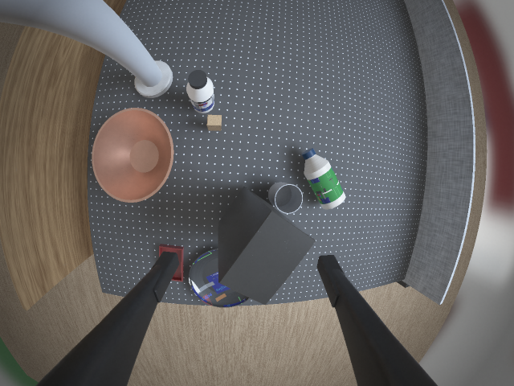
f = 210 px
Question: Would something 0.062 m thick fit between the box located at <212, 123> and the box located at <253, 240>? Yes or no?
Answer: yes

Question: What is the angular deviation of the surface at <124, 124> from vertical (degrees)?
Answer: 29°

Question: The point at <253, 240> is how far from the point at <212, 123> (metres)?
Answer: 0.251 m

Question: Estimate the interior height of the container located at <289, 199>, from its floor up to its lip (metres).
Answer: 0.063 m

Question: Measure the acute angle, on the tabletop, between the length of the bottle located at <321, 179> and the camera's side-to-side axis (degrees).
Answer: 58°

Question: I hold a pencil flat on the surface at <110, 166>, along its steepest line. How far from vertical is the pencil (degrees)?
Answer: 31°

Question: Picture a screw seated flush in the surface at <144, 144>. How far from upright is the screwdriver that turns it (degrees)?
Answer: 2°

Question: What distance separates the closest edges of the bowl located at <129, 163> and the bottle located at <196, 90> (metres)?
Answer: 0.063 m

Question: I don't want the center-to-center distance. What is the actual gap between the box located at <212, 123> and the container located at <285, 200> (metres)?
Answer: 0.166 m

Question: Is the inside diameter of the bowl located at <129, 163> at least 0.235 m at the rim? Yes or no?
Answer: no

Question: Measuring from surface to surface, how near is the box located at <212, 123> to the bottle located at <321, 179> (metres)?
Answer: 0.182 m

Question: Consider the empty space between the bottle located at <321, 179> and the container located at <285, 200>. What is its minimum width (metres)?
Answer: 0.036 m

